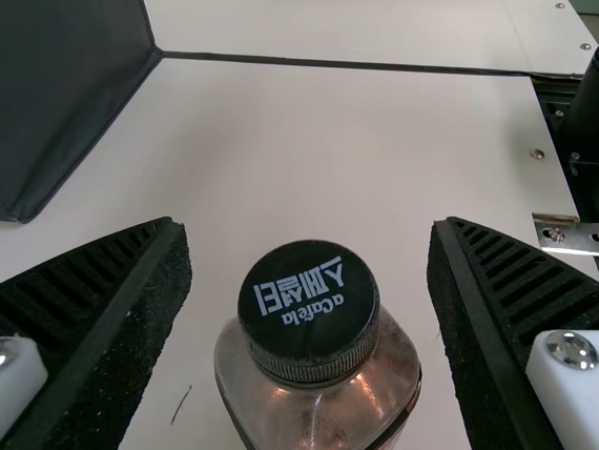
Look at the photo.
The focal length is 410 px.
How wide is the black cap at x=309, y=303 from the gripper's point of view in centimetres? 3.7 cm.
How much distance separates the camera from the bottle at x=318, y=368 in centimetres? 10.3 cm.
